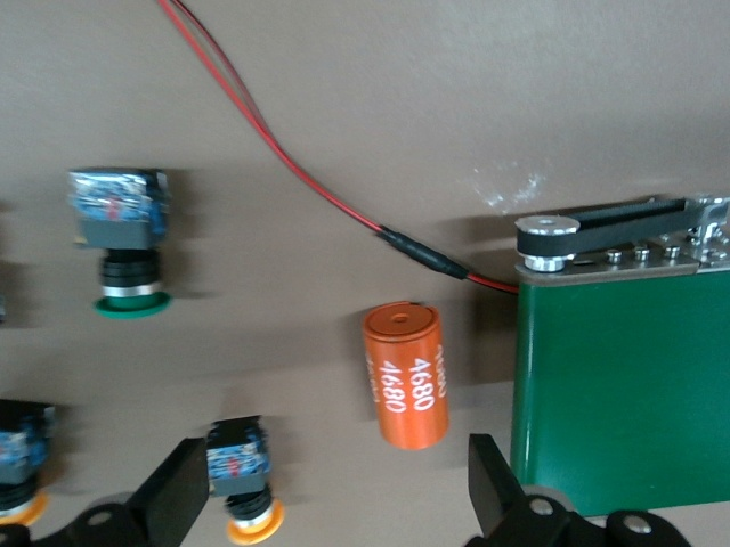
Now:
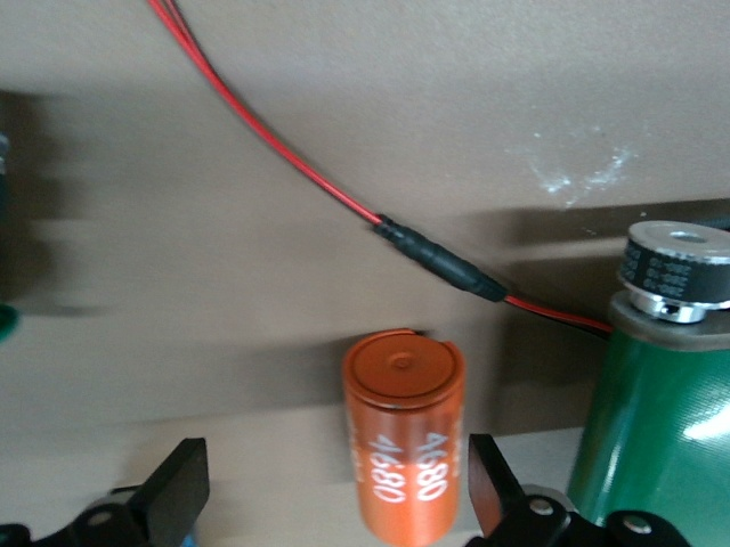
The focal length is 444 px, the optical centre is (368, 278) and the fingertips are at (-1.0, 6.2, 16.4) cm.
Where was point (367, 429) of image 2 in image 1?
[378, 359]
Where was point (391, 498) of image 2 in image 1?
[397, 409]
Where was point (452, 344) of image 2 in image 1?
[433, 308]
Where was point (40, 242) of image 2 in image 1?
[181, 252]
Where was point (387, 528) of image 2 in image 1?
[397, 435]
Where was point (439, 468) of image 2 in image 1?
[427, 386]
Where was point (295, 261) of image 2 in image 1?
[331, 258]
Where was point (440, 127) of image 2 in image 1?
[414, 170]
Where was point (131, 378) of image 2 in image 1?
[230, 340]
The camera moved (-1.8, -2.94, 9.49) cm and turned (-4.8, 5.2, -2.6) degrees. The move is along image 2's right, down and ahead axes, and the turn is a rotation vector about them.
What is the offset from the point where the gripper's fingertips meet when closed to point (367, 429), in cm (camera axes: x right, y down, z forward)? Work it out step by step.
Match in image 1: (378, 359)
Lens distortion: small
Without the rotation = (378, 359) rotated by (4.8, -5.2, 2.6) degrees = (335, 321)
Disparity in y = 321 - 429 = -108 px
Pixels from centre = 321 - 278 = 43 px
Depth = (focal length * move down - pixels from centre * move ahead) / disparity = (444 * (-2.94) - 43 * 9.49) / (-108) = (-1305.36 - 408.07) / (-108) = -1713.43 / (-108) = 15.9 cm
Right of the camera = (x - centre x) * depth / focal length = (367 - 368) * 15.9 / 444 = 0.0 cm
Down from the camera = (y - centre y) * depth / focal length = (429 - 278) * 15.9 / 444 = 5.4 cm
Offset = (right, down, depth) - fingertips = (0.0, 5.4, 15.9) - (-1.0, 6.2, 16.4) = (1.0, -0.8, -0.5) cm
Would the fingertips close on that exact spot? yes
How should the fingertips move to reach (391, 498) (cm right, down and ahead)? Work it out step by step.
Match in image 1: (397, 409)
Lens distortion: small
Without the rotation = (397, 409) rotated by (4.8, -5.2, 2.6) degrees = (351, 370)
Disparity in y = 370 - 498 = -128 px
Pixels from centre = 370 - 278 = 92 px
Depth = (focal length * move down - pixels from centre * move ahead) / disparity = (444 * (-2.94) - 92 * 9.49) / (-128) = (-1305.36 - 873.08) / (-128) = -2178.44 / (-128) = 17.0 cm
Right of the camera = (x - centre x) * depth / focal length = (391 - 368) * 17.0 / 444 = 0.9 cm
Down from the camera = (y - centre y) * depth / focal length = (498 - 278) * 17.0 / 444 = 8.4 cm
Offset = (right, down, depth) - fingertips = (0.9, 8.4, 17.0) - (-1.0, 6.2, 16.4) = (1.9, 2.2, 0.6) cm
Would the fingertips close on that exact spot? no
